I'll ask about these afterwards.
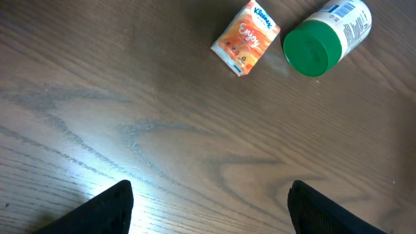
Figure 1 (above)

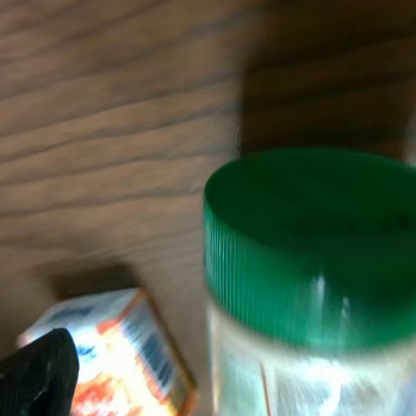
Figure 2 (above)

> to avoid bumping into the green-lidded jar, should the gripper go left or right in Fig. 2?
left
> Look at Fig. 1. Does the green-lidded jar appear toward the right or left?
right
